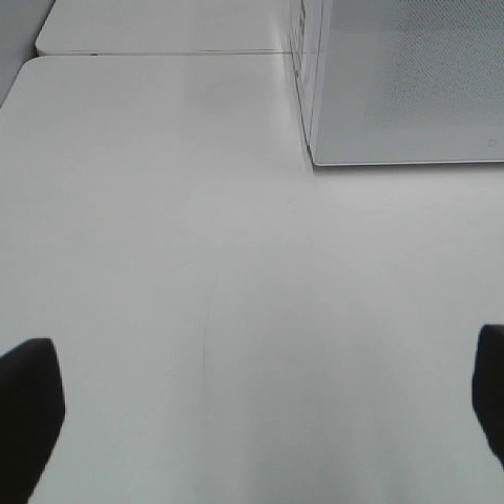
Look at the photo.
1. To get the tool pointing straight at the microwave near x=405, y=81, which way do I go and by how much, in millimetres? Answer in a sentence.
Move 131 millimetres right and 32 millimetres up to align with the microwave near x=405, y=81.
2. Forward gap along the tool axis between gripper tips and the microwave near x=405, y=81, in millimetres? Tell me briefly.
Roughly 370 millimetres.
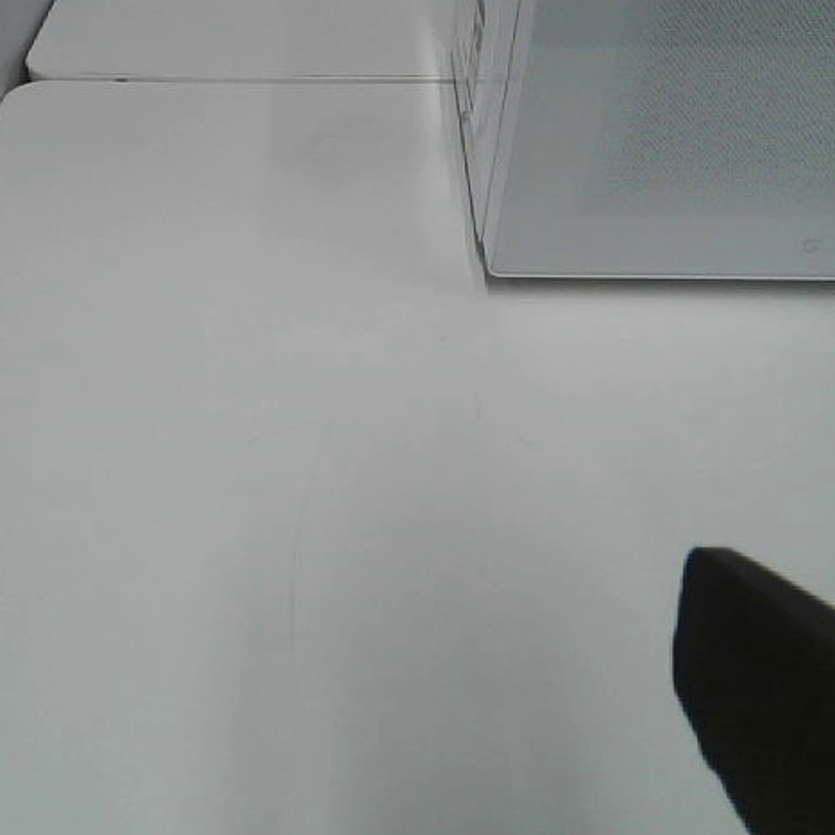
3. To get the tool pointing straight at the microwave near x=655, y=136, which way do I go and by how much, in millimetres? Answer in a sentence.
Move 178 millimetres right and 30 millimetres up to align with the microwave near x=655, y=136.
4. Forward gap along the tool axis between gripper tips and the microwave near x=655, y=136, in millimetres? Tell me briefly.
Roughly 365 millimetres.
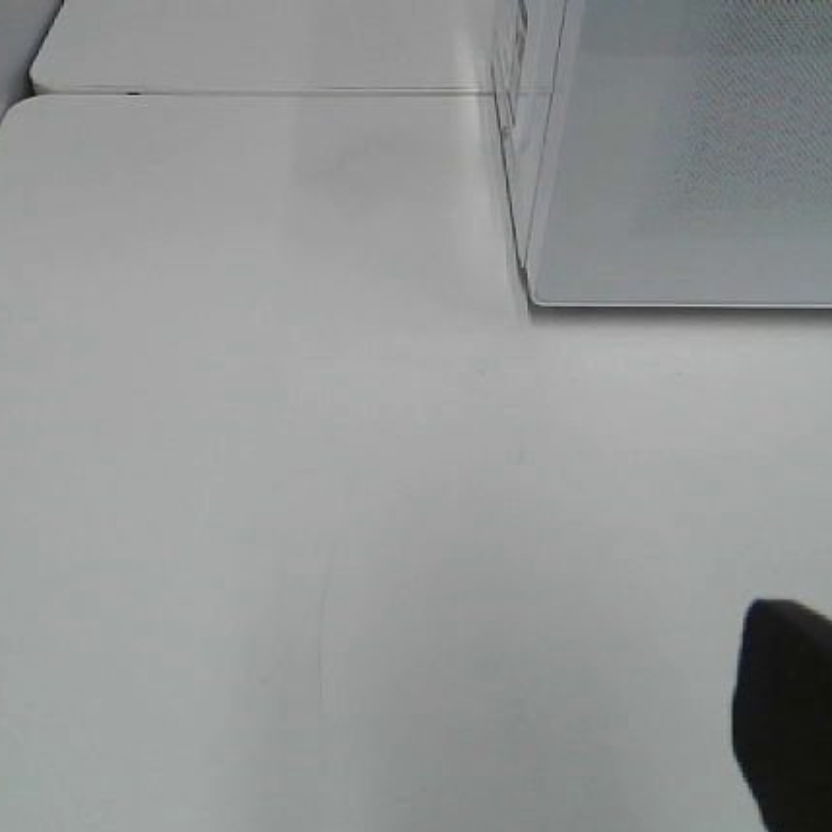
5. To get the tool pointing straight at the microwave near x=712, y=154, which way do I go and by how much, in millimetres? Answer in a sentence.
Move 178 millimetres right and 30 millimetres up to align with the microwave near x=712, y=154.
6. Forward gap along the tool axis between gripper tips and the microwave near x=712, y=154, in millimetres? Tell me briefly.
Roughly 366 millimetres.
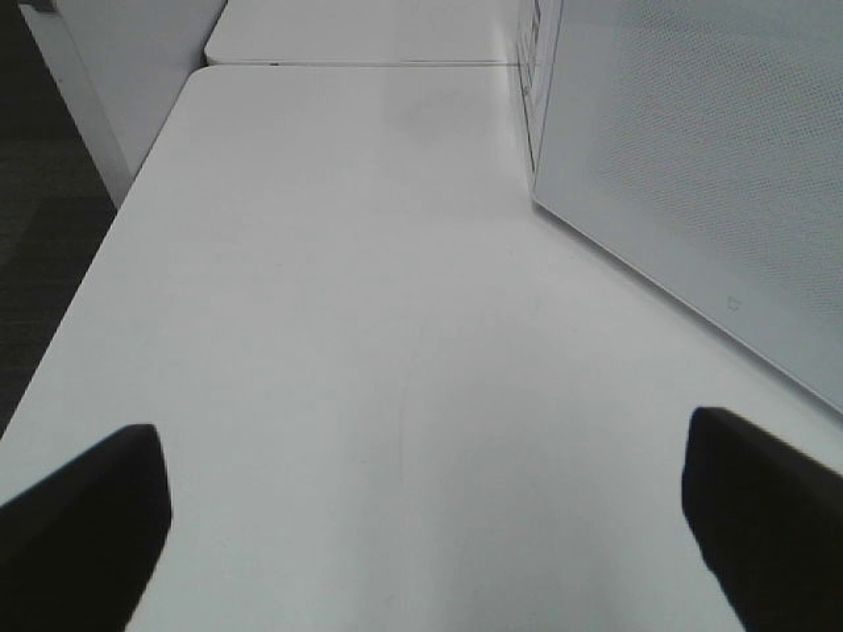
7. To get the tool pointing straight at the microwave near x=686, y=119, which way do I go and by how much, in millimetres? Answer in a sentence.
Move 155 millimetres right and 30 millimetres up to align with the microwave near x=686, y=119.
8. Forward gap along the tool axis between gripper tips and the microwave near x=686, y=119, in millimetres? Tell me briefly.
Roughly 275 millimetres.
